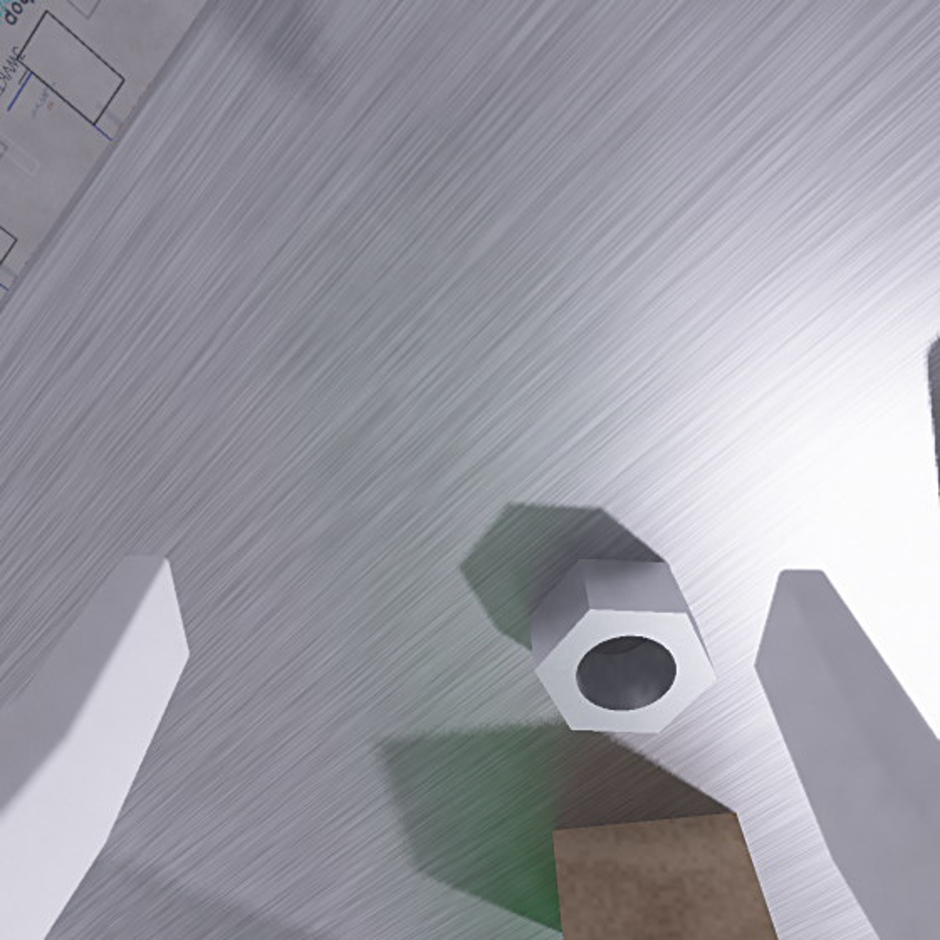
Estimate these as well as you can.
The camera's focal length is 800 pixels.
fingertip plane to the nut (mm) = 67
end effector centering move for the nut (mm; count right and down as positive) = [+40, +80]
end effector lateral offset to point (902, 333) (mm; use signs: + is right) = +92
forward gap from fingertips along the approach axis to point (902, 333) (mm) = 80
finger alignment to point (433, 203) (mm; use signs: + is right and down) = [-9, -37]
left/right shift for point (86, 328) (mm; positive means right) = -84
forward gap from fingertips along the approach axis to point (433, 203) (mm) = 80
